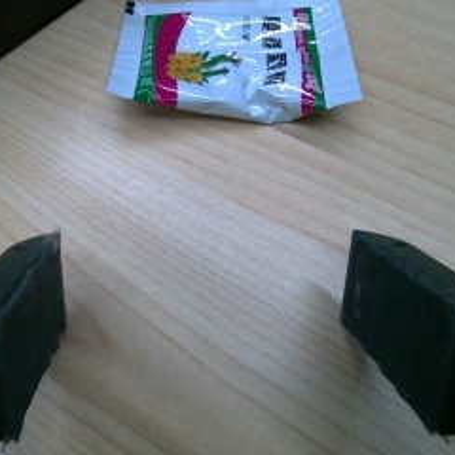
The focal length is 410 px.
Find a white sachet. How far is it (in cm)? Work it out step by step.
Location: (234, 59)
Edges: (114, 62), (353, 62)
Size in the image = 353 - 114 = 239 px
True size ≈ 8.0 cm
Depth = focal length * true size / size in the image = 410 * 8.0 / 239 = 13.7 cm
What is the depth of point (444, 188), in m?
0.125
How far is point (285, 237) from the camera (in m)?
0.116
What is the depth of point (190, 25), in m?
0.153
